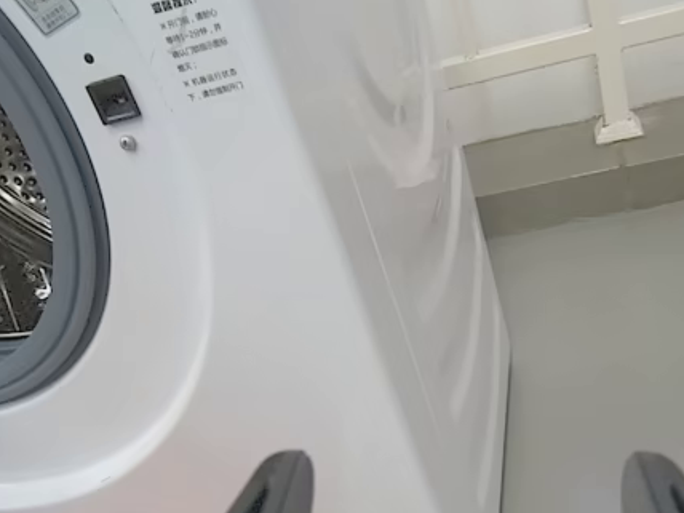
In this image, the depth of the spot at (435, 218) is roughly 64.9 cm.
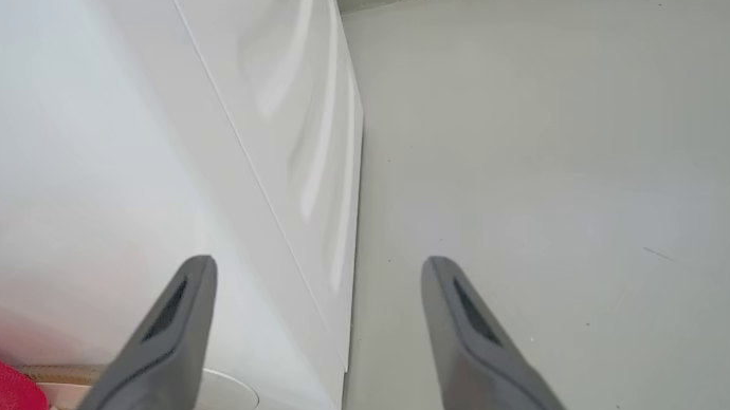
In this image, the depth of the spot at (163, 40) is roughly 20.0 cm.
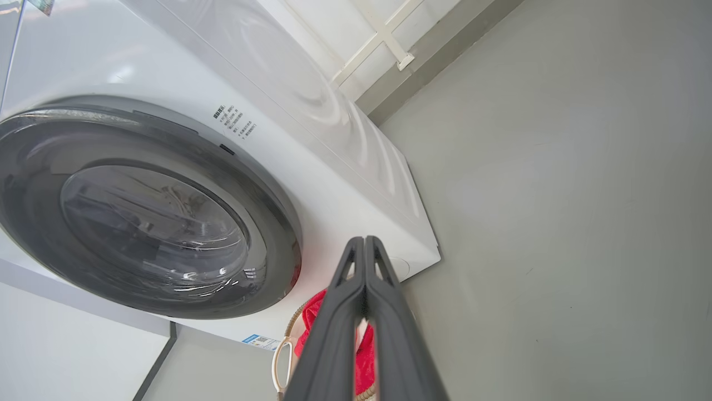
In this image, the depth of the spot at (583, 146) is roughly 48.9 cm.
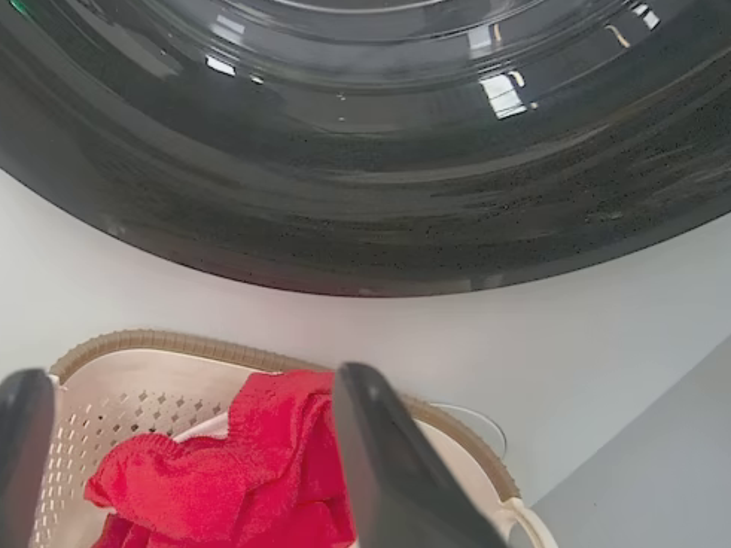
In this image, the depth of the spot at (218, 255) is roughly 35.0 cm.
